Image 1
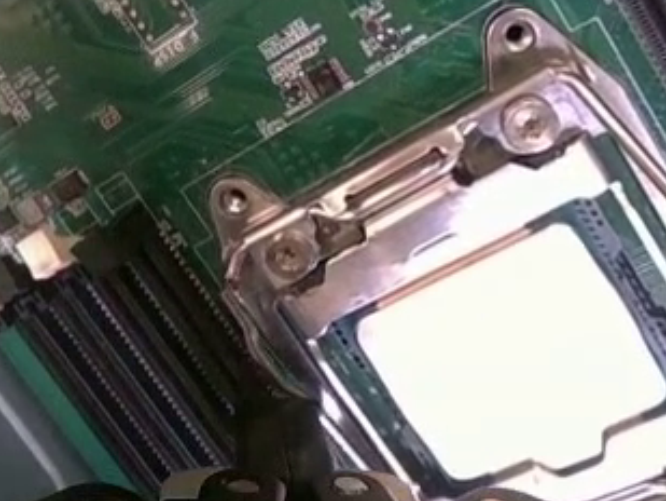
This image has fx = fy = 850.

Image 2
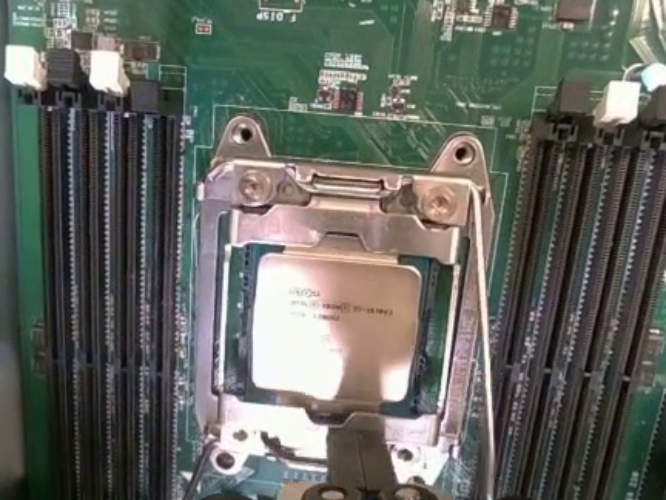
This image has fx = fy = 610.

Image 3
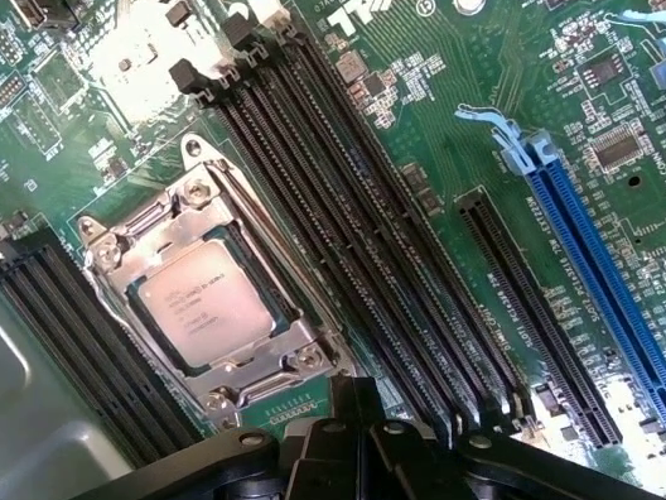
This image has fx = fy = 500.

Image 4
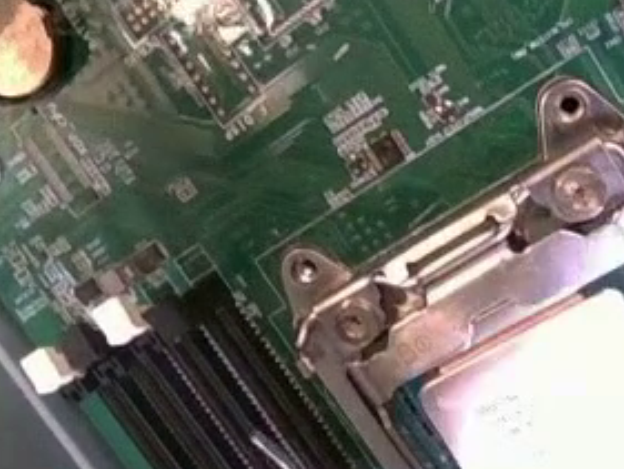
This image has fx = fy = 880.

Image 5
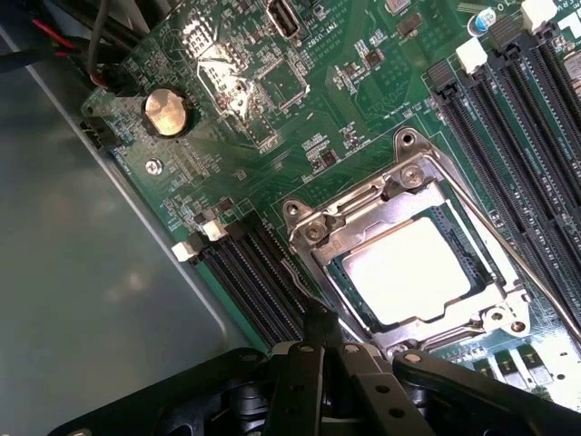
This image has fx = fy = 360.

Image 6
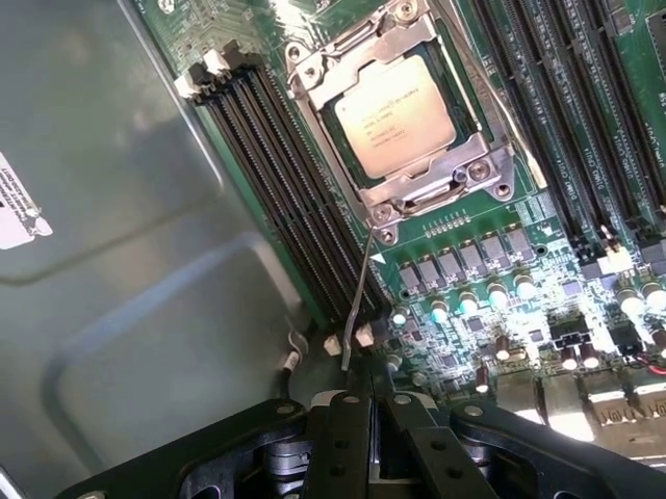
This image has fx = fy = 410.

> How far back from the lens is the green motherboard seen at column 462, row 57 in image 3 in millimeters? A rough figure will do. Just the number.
137
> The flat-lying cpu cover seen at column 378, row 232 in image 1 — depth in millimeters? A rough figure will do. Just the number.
148
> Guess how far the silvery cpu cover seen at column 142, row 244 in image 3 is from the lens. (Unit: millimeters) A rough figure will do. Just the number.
171
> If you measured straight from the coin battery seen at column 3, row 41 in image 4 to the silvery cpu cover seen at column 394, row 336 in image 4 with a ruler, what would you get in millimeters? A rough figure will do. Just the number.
90
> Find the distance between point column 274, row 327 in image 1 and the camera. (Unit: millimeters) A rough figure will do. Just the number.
159
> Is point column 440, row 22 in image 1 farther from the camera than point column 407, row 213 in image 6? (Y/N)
N.
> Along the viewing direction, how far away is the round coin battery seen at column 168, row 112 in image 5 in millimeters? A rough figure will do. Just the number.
153
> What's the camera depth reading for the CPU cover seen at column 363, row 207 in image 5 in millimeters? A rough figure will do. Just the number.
145
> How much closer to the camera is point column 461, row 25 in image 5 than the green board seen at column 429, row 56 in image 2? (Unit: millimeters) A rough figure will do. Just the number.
28
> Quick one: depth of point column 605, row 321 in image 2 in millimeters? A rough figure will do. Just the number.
158
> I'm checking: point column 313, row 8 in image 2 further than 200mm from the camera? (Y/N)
N.
